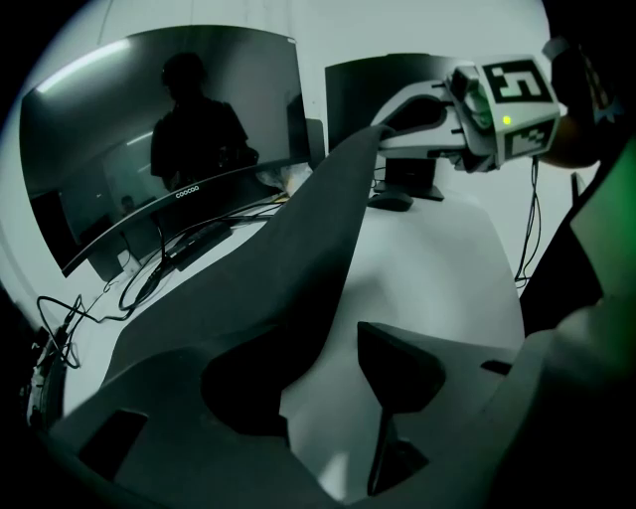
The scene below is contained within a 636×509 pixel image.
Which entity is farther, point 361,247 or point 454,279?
point 361,247

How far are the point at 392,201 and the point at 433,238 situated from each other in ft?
0.41

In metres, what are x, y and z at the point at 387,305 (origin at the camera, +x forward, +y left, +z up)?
(0.130, -0.062, -0.049)

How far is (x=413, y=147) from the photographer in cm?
12.0

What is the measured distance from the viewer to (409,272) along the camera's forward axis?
0.16 metres

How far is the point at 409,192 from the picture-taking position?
15.06 inches

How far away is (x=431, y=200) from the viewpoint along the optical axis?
348 millimetres

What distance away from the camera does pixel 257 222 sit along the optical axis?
320 mm

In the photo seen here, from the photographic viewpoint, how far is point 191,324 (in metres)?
0.11

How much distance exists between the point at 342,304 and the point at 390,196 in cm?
26.8

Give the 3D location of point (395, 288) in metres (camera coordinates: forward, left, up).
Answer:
(0.144, -0.076, -0.037)

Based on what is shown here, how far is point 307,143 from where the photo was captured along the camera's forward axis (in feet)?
1.14

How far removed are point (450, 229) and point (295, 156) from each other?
15.02 inches

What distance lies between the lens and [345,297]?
0.14 m

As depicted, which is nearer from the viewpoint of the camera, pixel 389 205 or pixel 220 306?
pixel 220 306

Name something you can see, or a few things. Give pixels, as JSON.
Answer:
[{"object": "curved monitor", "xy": [168, 138]}, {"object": "mat", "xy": [297, 259]}]

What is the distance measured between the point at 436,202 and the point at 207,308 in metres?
0.51
